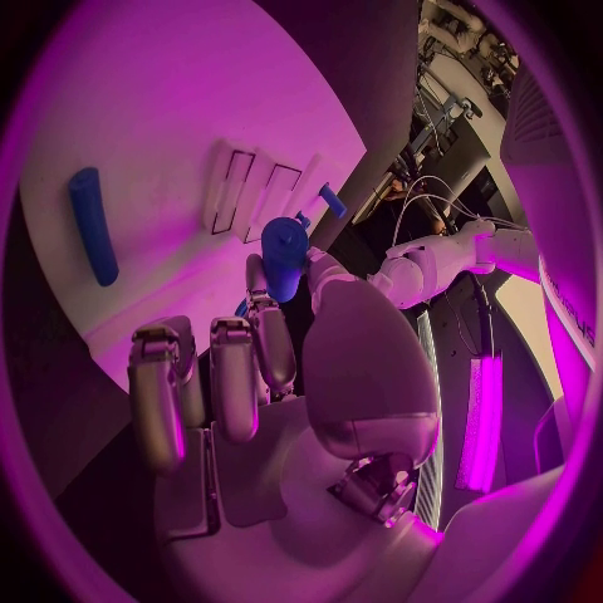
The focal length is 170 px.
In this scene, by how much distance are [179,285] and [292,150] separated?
14.4cm

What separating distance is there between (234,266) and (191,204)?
111 mm

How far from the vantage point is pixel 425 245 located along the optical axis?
298 mm

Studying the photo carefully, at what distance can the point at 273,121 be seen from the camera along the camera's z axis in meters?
0.094

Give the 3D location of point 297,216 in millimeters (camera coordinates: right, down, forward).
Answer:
(0, -93, 223)

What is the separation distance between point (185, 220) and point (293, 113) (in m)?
0.102

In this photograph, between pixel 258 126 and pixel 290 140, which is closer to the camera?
pixel 258 126

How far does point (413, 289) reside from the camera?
11.15 inches

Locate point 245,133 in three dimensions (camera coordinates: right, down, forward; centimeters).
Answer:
(-3.3, -8.7, 8.7)

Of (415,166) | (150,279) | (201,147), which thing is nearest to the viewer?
(201,147)

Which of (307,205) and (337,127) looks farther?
(307,205)

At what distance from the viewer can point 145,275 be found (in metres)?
0.093

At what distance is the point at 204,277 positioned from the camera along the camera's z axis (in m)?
0.162

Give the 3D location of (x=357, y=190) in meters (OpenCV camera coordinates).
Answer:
(0.166, -0.244, 0.410)

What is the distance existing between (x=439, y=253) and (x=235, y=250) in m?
0.396

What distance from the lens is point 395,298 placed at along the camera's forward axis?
0.979ft

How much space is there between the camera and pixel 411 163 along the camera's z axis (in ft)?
1.751

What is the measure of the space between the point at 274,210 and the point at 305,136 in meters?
0.065

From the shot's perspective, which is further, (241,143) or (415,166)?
(415,166)

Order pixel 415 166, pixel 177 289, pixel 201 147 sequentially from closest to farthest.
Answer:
pixel 201 147, pixel 177 289, pixel 415 166

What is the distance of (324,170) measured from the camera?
0.193 metres

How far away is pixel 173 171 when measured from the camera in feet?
0.224

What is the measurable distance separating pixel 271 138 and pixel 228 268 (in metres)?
0.127
